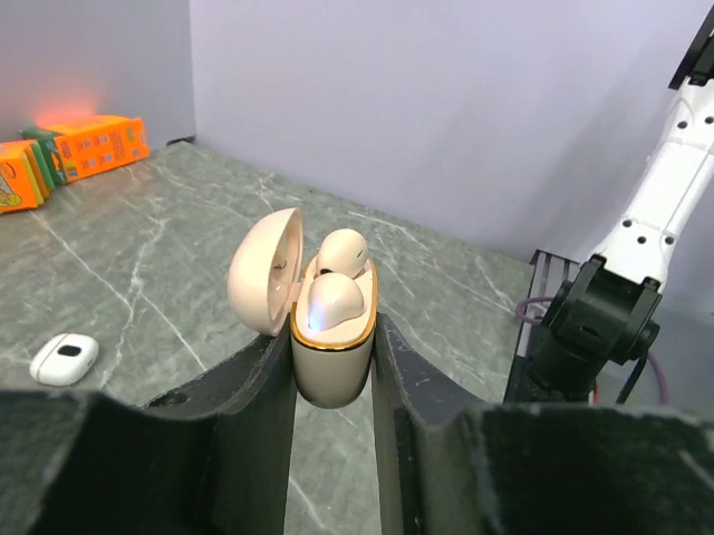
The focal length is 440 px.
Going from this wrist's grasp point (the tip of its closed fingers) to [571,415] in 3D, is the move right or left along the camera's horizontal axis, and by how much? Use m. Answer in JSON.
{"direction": "right", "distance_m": 0.023}

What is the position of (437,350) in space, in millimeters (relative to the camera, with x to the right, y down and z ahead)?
(94, 92, 500)

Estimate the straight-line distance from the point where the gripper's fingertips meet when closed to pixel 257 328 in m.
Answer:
0.043

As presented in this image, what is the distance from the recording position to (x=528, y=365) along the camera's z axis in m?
0.485

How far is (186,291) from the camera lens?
0.515 m

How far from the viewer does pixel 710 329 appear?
24.12 inches

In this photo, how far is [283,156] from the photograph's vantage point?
0.845m

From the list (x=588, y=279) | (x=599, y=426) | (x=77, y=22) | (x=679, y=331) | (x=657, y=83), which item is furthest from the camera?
(x=77, y=22)

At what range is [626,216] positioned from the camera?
0.392 m

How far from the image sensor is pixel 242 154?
2.908 feet

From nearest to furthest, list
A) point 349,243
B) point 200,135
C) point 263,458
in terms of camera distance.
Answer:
1. point 263,458
2. point 349,243
3. point 200,135

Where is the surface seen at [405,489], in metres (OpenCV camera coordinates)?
(0.007, 0.032, 0.062)

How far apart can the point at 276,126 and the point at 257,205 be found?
0.665 feet

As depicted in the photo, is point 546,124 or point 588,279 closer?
point 588,279

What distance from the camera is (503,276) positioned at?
644mm

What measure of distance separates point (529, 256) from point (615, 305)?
363 mm

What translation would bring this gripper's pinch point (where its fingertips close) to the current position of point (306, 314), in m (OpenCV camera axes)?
(-0.007, -0.006, -0.034)

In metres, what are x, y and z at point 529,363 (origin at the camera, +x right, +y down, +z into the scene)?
(0.193, 0.104, 0.484)

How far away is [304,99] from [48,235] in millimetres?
451

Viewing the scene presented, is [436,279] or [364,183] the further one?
[364,183]

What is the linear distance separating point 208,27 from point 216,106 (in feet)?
0.454

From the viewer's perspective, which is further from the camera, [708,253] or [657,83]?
[708,253]

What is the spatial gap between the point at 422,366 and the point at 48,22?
0.781 m

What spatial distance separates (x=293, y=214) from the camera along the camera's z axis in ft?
0.439

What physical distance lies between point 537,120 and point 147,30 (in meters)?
0.654

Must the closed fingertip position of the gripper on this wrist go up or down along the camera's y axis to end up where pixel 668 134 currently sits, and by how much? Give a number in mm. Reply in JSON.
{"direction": "up", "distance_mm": 141}

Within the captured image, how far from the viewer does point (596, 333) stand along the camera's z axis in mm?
384
